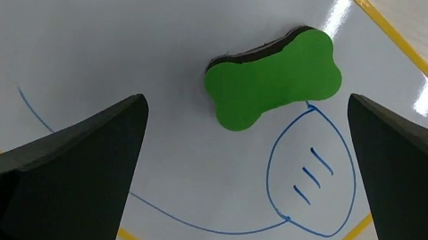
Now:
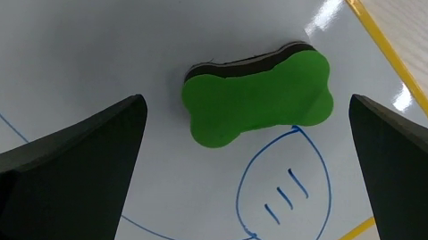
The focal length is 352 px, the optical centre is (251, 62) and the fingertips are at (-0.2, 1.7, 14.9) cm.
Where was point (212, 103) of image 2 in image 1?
[232, 87]
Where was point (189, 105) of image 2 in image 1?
[212, 93]
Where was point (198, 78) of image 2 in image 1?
[217, 67]
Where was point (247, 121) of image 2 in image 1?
[266, 102]
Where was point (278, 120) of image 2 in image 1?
[293, 97]
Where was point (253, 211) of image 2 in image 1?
[283, 193]
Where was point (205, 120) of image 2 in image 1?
[228, 105]
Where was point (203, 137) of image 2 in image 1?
[227, 122]
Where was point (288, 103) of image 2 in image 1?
[299, 80]
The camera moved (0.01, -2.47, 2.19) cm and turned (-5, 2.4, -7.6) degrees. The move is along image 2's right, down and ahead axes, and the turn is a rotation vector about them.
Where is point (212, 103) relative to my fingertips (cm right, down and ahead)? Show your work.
In image 1: (232, 87)
Lens distortion: small
Corrected for the turn = (232, 87) rotated by (5, -2.4, 7.6) degrees = (216, 53)
Shift in y = 53 - 103 = -50 px
Pixels from centre = 53 - 62 = -9 px
Depth = (focal length × move down - pixels from centre × move ahead) / shift = (352 × (-2.47) - (-9) × 2.19) / (-50) = (-869.44 - (-19.71)) / (-50) = -849.73 / (-50) = 17.0 cm
Right of the camera = (x - centre x) × depth / focal length = (212 - 251) × 17.0 / 352 = -1.9 cm
Down from the camera = (y - centre y) × depth / focal length = (103 - 62) × 17.0 / 352 = 2.0 cm
Offset = (right, down, depth) - fingertips = (-1.9, 2.0, 17.0) - (-0.2, 1.7, 14.9) = (-1.7, 0.3, 2.1) cm
Between the fingers? maybe
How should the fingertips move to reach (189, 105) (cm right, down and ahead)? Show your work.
In image 1: (212, 93)
Lens distortion: small
Corrected for the turn = (212, 93) rotated by (5, -2.4, 7.6) degrees = (195, 56)
Shift in y = 56 - 105 = -49 px
Pixels from centre = 56 - 62 = -6 px
Depth = (focal length × move down - pixels from centre × move ahead) / shift = (352 × (-2.47) - (-6) × 2.19) / (-49) = (-869.44 - (-13.14)) / (-49) = -856.3 / (-49) = 17.5 cm
Right of the camera = (x - centre x) × depth / focal length = (189 - 251) × 17.5 / 352 = -3.1 cm
Down from the camera = (y - centre y) × depth / focal length = (105 - 62) × 17.5 / 352 = 2.1 cm
Offset = (right, down, depth) - fingertips = (-3.1, 2.1, 17.5) - (-0.2, 1.7, 14.9) = (-2.9, 0.4, 2.6) cm
Between the fingers? no
